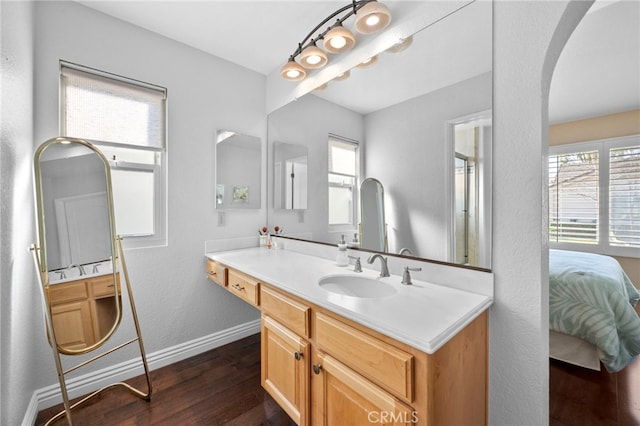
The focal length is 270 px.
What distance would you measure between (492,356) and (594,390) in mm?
1406

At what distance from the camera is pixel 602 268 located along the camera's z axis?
7.59ft

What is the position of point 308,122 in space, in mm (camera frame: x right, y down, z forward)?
(-96, -755, 2223)

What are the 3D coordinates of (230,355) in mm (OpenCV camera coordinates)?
(-748, 1191, 2227)

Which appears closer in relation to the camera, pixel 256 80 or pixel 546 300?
pixel 546 300

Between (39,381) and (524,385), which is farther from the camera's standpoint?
(39,381)

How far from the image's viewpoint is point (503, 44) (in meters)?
1.13

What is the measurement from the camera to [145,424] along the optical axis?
152 centimetres

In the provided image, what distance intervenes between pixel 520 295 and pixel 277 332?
3.74ft

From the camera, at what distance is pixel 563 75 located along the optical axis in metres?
2.62

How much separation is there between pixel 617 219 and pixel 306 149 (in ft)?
15.0

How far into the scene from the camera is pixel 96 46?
71.0 inches

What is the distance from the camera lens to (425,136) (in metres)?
1.45

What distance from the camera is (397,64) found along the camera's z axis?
61.3 inches

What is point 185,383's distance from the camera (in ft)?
6.16

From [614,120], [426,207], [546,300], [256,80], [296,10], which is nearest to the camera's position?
[546,300]

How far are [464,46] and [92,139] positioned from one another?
2309mm

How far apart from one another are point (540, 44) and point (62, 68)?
2.61 m

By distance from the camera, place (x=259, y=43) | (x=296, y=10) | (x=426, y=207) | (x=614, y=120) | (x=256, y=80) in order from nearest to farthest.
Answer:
(x=426, y=207) < (x=296, y=10) < (x=259, y=43) < (x=256, y=80) < (x=614, y=120)

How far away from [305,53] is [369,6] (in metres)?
0.54

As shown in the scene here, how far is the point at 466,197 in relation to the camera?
129 centimetres

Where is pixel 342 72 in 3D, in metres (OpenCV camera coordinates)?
(0.16, -0.99, 1.87)

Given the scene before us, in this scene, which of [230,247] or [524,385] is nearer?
[524,385]
